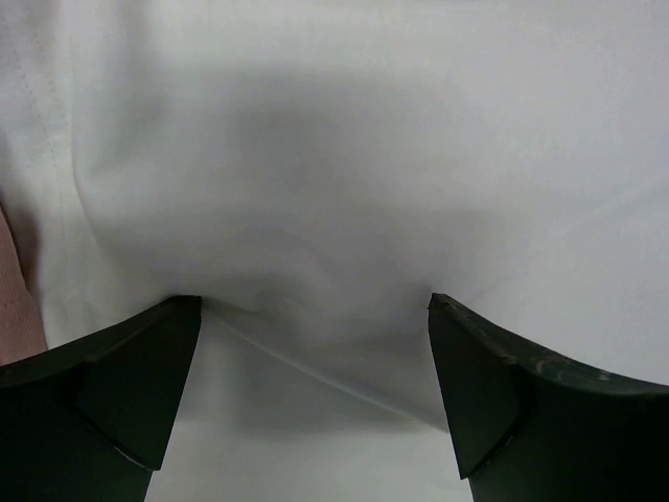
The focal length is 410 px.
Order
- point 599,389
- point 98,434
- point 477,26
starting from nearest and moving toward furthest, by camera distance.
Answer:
point 599,389, point 98,434, point 477,26

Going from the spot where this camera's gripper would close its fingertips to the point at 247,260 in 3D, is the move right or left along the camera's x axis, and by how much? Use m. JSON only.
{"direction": "left", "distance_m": 0.023}

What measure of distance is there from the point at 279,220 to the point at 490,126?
78 millimetres

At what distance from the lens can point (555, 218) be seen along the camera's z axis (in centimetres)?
14.7

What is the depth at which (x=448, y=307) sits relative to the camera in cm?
12.6

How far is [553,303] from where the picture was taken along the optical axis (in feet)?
0.52

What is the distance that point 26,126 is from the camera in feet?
0.42

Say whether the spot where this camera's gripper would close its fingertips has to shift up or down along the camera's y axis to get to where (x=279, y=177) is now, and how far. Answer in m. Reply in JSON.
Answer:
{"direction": "up", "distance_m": 0.043}

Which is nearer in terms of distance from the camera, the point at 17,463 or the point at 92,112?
the point at 17,463

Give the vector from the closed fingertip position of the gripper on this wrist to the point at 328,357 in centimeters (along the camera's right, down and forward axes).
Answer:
(0.6, 2.3, 1.1)

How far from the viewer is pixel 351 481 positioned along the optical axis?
18.0 centimetres

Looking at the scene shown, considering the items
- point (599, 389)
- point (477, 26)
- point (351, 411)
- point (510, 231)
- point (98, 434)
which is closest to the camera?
point (599, 389)

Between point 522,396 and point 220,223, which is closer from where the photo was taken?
point 522,396

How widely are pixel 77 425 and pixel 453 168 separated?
127mm

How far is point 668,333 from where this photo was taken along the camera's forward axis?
164 millimetres

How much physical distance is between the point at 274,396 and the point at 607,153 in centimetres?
15.2

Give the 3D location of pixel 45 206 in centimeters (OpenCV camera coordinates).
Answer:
(-9.3, -1.6, 13.5)

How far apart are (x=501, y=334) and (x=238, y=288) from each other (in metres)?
0.09

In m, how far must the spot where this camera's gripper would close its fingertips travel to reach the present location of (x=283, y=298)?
0.01

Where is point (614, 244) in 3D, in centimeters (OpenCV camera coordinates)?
(10.7, -0.4, 15.1)

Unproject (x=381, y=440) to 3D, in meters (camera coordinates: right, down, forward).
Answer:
(0.023, 0.079, 0.174)

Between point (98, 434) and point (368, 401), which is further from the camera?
point (368, 401)

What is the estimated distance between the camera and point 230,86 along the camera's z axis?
0.423 ft

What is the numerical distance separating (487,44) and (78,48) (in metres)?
0.13

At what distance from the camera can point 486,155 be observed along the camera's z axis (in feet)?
0.46

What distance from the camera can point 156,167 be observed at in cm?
13.6
